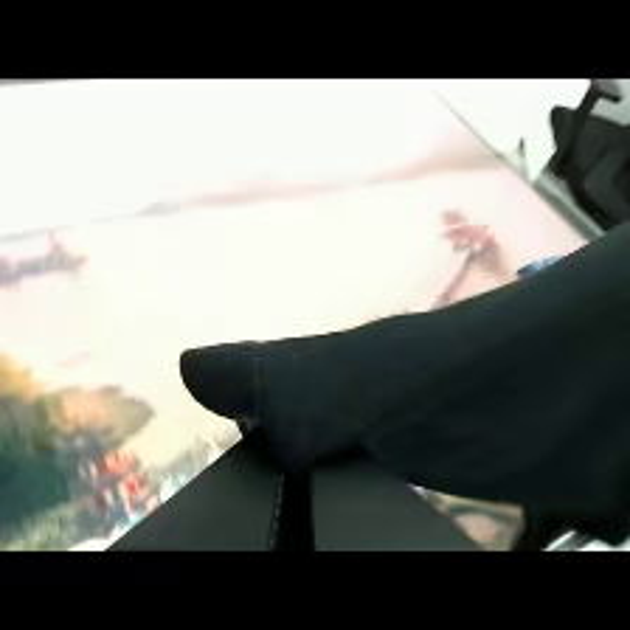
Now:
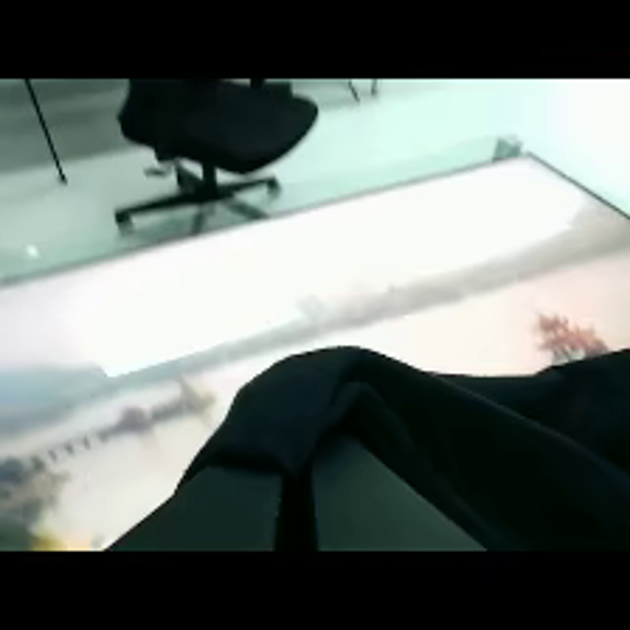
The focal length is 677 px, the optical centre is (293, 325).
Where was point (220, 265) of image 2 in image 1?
[63, 108]
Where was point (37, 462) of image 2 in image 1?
out of view
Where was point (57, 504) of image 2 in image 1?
out of view
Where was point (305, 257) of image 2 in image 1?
[163, 115]
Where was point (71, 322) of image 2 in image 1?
out of view
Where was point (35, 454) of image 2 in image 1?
out of view
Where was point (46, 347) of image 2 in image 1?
out of view
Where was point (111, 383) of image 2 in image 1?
out of view
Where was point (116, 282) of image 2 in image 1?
out of view
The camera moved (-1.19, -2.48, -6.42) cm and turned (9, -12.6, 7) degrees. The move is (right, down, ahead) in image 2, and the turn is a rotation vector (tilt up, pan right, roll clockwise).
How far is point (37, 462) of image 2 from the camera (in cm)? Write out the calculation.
In image 1: out of view, so can't triangulate
Depth ~ 82.9 cm
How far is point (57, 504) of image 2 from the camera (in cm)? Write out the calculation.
In image 1: out of view, so can't triangulate
Depth ~ 79.0 cm
